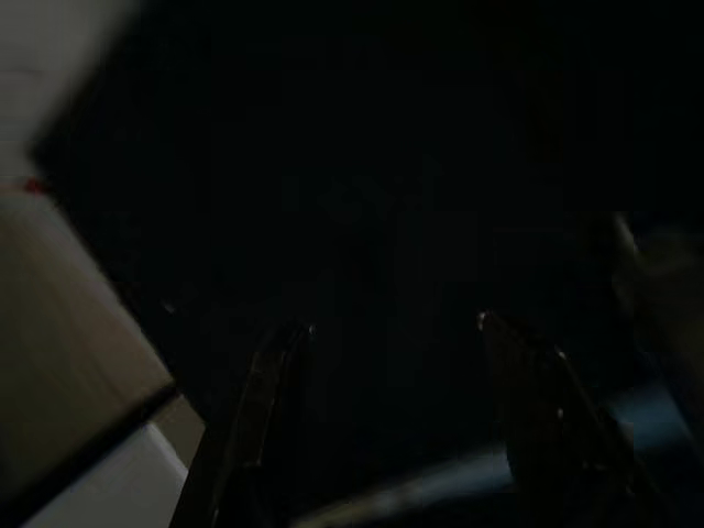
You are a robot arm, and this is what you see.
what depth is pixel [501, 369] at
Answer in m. Maybe 0.101 m.
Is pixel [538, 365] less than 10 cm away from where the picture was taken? yes
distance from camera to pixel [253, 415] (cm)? That's 7.5 cm.
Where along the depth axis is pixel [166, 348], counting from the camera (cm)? It's roughly 80.9 cm from the lens.
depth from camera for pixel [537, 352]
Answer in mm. Roughly 85 mm from the viewpoint.
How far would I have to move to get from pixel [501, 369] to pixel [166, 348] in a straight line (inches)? Roughly 32.0 in in a straight line.
